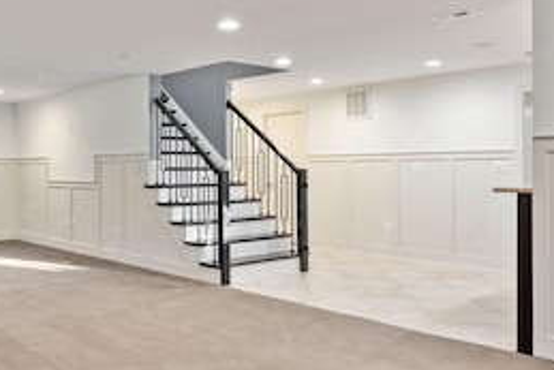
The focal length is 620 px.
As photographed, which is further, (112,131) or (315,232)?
(315,232)

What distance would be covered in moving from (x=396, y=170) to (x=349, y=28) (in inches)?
138

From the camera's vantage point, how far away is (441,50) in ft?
20.7

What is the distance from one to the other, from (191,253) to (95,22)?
297cm

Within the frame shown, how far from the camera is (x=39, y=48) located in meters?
5.49

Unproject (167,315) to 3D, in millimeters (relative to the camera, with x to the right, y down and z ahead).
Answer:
(-909, 1054, 5049)

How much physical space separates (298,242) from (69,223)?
354cm

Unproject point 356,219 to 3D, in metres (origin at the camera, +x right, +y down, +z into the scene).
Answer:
(1.04, 0.45, 8.84)

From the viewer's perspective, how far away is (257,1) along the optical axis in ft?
13.8

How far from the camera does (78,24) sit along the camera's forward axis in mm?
4639

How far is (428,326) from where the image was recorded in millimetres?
4958

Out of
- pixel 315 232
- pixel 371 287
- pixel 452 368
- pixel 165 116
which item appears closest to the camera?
pixel 452 368

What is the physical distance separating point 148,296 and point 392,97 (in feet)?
14.4

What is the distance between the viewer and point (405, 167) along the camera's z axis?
8.30 metres

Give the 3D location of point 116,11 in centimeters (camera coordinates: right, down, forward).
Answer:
(-117, -125, 430)

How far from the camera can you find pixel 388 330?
15.7 feet

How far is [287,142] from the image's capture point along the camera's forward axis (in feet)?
32.3

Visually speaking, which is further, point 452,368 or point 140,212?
point 140,212

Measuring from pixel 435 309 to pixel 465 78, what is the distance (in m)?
3.33

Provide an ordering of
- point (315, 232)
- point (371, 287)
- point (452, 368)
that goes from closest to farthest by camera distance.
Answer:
point (452, 368) → point (371, 287) → point (315, 232)

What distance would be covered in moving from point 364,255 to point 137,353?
492 centimetres

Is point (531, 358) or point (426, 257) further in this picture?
point (426, 257)

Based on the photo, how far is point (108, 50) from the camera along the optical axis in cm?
573
